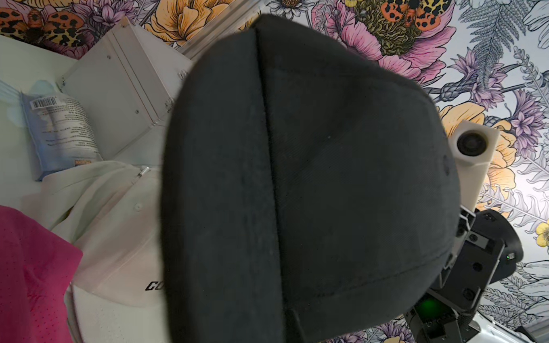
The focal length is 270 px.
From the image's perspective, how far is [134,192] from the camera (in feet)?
1.038

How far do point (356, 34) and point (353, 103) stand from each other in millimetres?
676

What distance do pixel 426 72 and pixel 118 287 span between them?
732mm

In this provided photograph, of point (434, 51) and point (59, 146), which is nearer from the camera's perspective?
point (59, 146)

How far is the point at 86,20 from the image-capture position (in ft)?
1.618

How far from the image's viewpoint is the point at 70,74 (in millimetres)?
444

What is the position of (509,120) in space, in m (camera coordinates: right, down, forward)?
(0.553, -0.112, 0.630)

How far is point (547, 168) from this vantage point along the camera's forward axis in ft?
2.047

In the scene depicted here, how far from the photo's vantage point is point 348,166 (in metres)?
0.090

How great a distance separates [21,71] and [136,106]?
6.77 inches

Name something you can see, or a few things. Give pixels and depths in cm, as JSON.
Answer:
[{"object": "cream cap", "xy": [117, 273], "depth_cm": 29.7}, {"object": "silver case", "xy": [117, 76], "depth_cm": 42.1}, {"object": "bottle", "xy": [59, 131], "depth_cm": 37.9}]

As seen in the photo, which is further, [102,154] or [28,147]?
[102,154]

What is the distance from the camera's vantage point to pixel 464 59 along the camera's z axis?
2.087ft

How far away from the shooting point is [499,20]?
61.5 centimetres

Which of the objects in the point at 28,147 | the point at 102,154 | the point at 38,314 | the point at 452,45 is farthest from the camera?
the point at 452,45

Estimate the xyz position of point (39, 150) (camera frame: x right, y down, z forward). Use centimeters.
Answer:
(-29.8, -2.5, 35.1)

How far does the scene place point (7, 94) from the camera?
370mm

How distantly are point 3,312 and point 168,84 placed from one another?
320 millimetres
